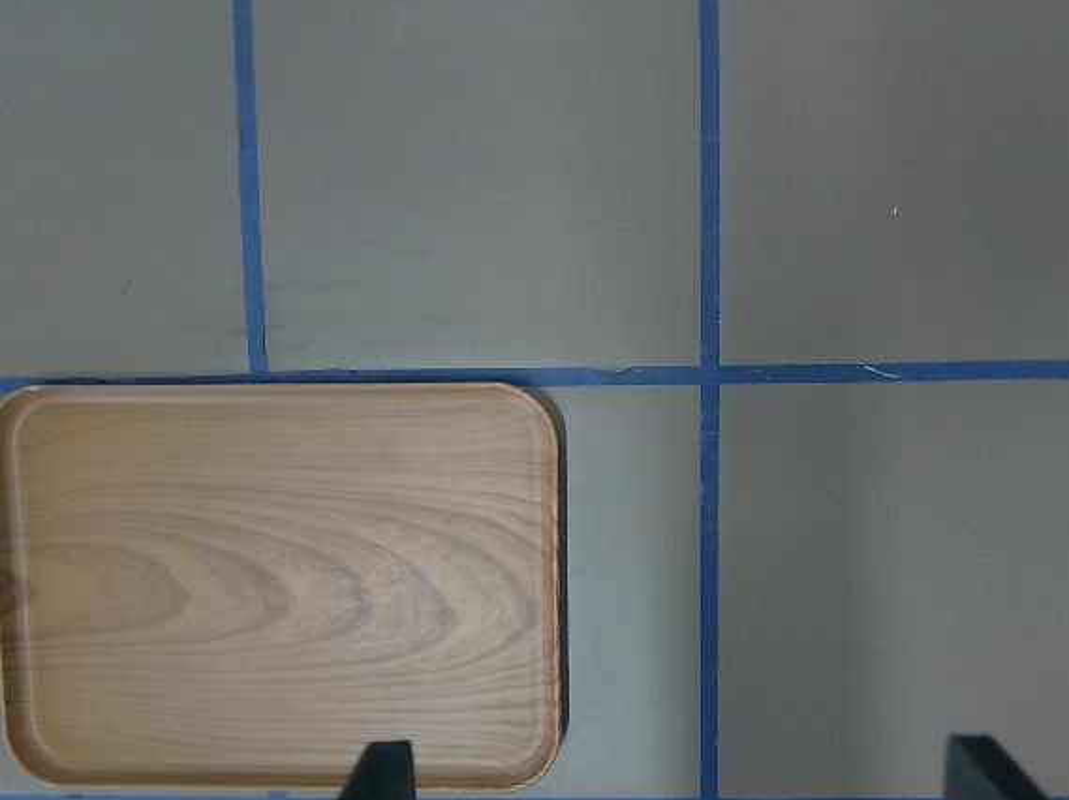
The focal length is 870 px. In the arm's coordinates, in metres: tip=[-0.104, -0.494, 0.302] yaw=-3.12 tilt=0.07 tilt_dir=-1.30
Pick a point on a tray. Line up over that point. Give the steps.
Tray: at (260, 581)
Going straight down, the gripper lands at: (644, 529)
Error right in the picture: about -0.213 m
Error up in the picture: about -0.024 m
Picture right, in the arm's axes = (cos(yaw), sin(yaw)) = (cos(-3.12), sin(-3.12)) = (-1.000, -0.022)
Picture up, in the arm's axes = (-sin(yaw), cos(yaw)) = (0.022, -1.000)
Move = error right * picture right + error up * picture up = -0.213 * (-1.000, -0.022) + (-0.024) * (0.022, -1.000) = (0.212, 0.029) m
New position = tip + move = (-0.104, -0.494) + (0.212, 0.029) = (0.108, -0.465) m
Distance to move = sqrt(0.212^2 + 0.029^2) = 0.214 m
Lined up already (within 0.02 m)? 0.214 >= 0.02, so no
